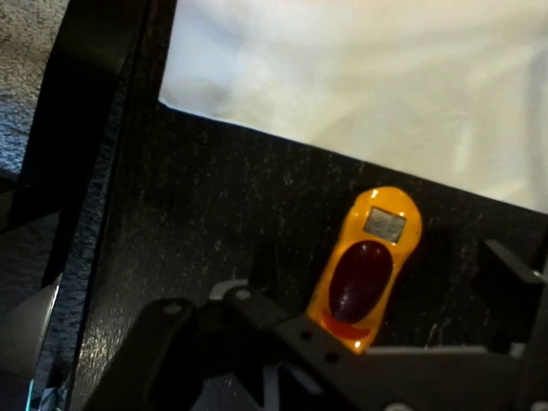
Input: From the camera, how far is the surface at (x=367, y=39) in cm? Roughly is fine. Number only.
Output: 16
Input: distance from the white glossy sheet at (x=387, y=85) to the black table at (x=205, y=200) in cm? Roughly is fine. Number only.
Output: 9
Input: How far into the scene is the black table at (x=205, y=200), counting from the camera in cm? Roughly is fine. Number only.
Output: 17
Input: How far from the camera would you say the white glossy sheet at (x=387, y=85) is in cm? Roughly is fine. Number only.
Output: 16
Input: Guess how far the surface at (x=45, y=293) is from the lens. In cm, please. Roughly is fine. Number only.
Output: 49
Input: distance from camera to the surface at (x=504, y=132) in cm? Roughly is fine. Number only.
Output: 16
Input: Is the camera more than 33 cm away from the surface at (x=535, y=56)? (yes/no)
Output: no
